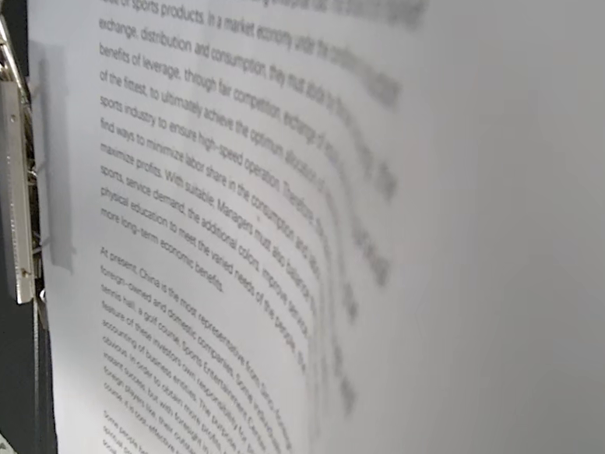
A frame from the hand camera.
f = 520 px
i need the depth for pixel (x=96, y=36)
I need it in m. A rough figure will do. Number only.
0.16
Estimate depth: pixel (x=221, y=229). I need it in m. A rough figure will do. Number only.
0.14
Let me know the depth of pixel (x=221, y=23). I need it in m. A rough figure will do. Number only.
0.13
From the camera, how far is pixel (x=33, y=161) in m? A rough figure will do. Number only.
0.18
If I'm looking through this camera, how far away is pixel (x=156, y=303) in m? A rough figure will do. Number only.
0.16
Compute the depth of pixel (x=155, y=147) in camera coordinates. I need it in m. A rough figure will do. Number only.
0.15
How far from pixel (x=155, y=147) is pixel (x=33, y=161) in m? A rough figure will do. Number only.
0.06
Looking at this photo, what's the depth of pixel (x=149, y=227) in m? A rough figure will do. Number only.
0.16
